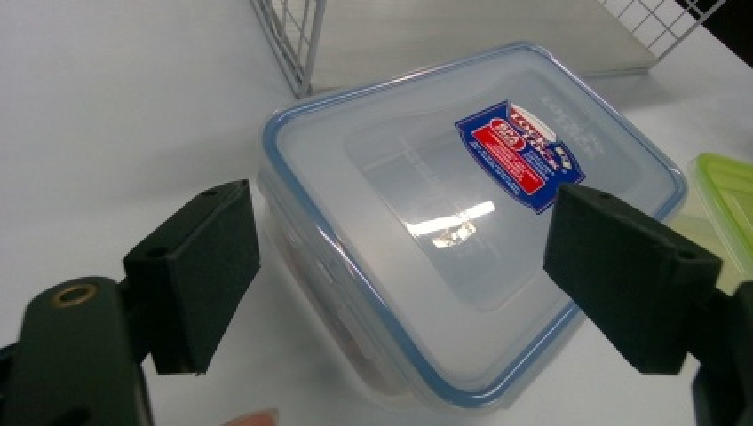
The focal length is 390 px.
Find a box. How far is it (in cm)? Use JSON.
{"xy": [420, 162], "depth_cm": 15.1}
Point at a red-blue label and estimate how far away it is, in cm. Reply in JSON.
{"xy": [514, 146], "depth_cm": 17.1}
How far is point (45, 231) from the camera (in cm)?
15.8
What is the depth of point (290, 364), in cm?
15.9
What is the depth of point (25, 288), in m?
0.146
